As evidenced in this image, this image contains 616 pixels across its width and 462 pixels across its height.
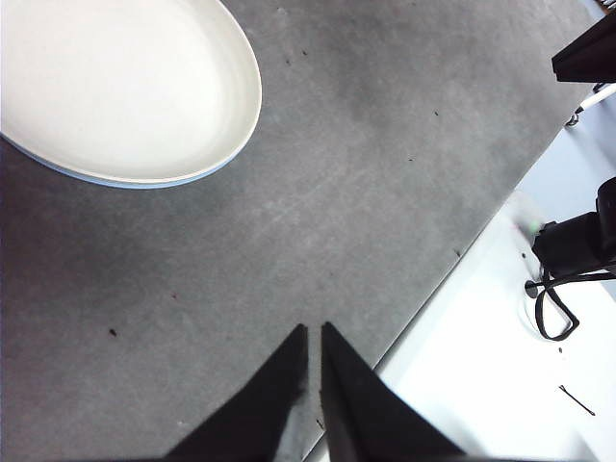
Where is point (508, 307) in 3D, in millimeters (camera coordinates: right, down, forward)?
(199, 78, 451)

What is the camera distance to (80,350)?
26.4 centimetres

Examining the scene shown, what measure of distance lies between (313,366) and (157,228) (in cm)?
15.3

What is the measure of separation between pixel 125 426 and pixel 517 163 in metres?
0.497

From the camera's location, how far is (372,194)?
0.411 metres

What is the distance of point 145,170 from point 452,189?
12.31 inches

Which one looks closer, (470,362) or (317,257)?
(317,257)

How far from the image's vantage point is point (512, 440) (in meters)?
0.401

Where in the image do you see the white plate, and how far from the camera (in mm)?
(126,87), 313 mm

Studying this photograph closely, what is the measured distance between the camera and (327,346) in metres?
0.106

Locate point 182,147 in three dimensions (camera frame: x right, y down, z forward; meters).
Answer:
(-0.097, -0.061, 0.320)

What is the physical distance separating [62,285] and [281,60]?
26.6cm

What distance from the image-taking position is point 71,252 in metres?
0.276

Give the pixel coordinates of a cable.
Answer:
(542, 314)

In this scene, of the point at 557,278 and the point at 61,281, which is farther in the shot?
the point at 557,278

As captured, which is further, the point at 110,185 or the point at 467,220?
the point at 467,220

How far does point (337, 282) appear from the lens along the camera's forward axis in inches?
14.36

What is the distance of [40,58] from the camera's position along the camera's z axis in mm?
287

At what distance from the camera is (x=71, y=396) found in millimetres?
255
